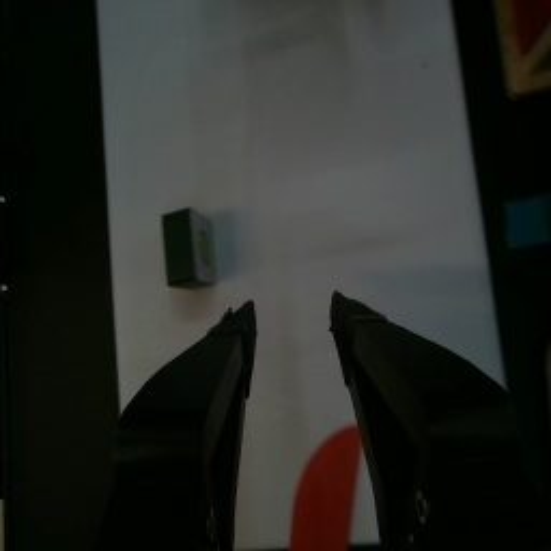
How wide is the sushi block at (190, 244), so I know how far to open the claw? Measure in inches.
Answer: ~1.4 inches
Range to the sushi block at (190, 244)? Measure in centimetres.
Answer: ~21.5 centimetres
